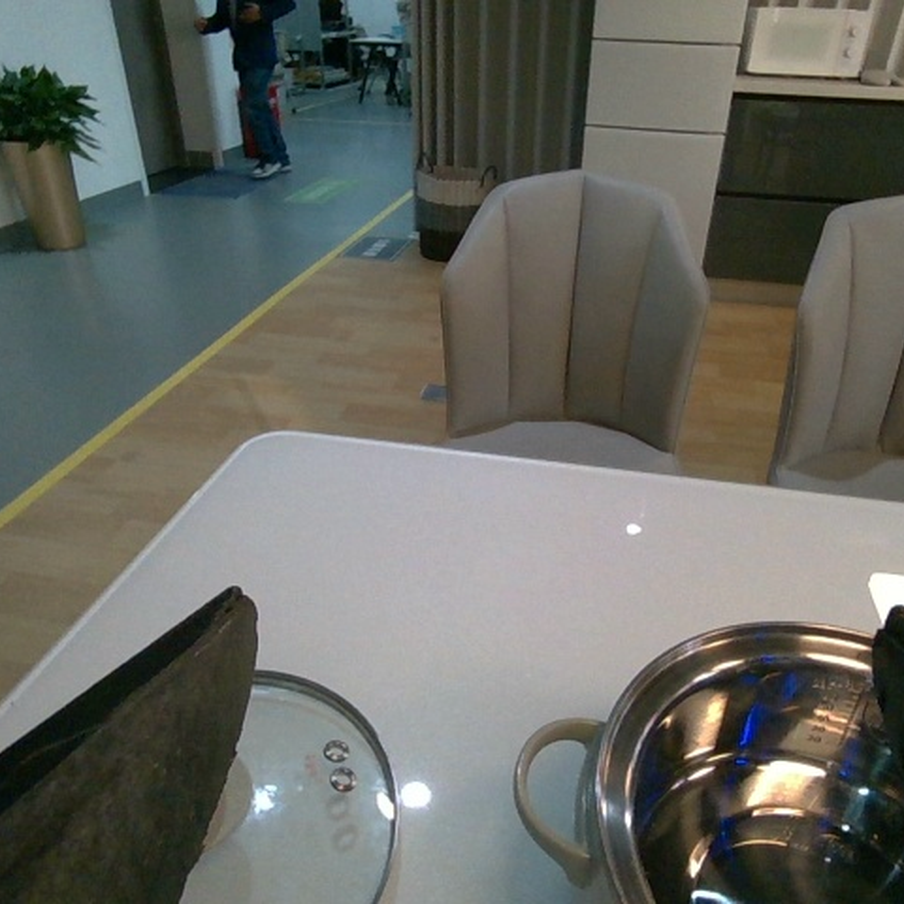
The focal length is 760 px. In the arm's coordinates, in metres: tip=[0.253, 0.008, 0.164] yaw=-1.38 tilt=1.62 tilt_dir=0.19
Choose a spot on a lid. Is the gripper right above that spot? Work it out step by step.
Lid: pixel (313, 839)
Where the gripper would land: below the image
Error right in the image ≈ -0.107 m
Error up in the image ≈ 0.212 m
Image right, in the arm's axes = (cos(yaw), sin(yaw)) = (cos(-1.38), sin(-1.38)) = (0.190, -0.982)
Image up, in the arm's axes = (-sin(yaw), cos(yaw)) = (0.982, 0.190)
Move = error right · image right + error up · image up = -0.107 · (0.190, -0.982) + 0.212 · (0.982, 0.190) = (0.188, 0.145) m
Goal = tip + move = (0.253, 0.008) + (0.188, 0.145) = (0.441, 0.153) m
Distance to move = √(0.188² + 0.145²) = 0.237 m
Lined up (within 0.02 m)? 0.237 ≥ 0.02, so no
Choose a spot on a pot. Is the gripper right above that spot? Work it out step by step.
Pot: pixel (741, 780)
Where the gripper would land: below the image
Error right in the image ≈ 0.135 m
Error up in the image ≈ 0.206 m
Image right, in the arm's axes = (cos(yaw), sin(yaw)) = (cos(-1.38), sin(-1.38)) = (0.190, -0.982)
Image up, in the arm's axes = (-sin(yaw), cos(yaw)) = (0.982, 0.190)
Move = error right · image right + error up · image up = 0.135 · (0.190, -0.982) + 0.206 · (0.982, 0.190) = (0.228, -0.093) m
Goal = tip + move = (0.253, 0.008) + (0.228, -0.093) = (0.481, -0.085) m
Distance to move = √(0.228² + (-0.093)²) = 0.246 m
Lined up (within 0.02 m)? 0.246 ≥ 0.02, so no
